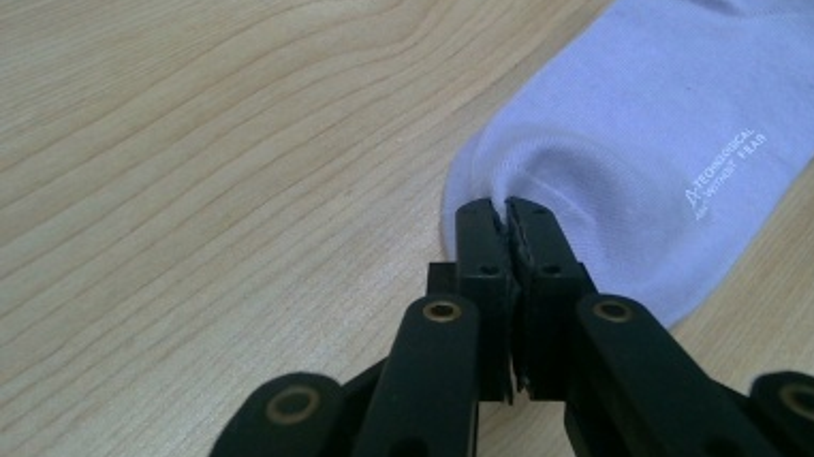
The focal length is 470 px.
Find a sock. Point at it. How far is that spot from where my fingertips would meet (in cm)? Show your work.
Where the fingertips would meet: pixel (492, 242), depth ~ 11.4 cm
Sock: pixel (659, 135), depth ~ 15.1 cm
Forward = object depth - fingertip depth = 15.1 - 11.4 = 3.7 cm
Right of the fingertips ~ 5.8 cm
Down from the fingertips ~ -3.2 cm
Distance = sqrt(forward**2 + right**2 + down**2) = sqrt(3.7**2 + 5.8**2 + (-3.2)**2) = 7.6 cm
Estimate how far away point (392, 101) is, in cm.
15.6
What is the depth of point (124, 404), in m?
0.115
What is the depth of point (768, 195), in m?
0.152
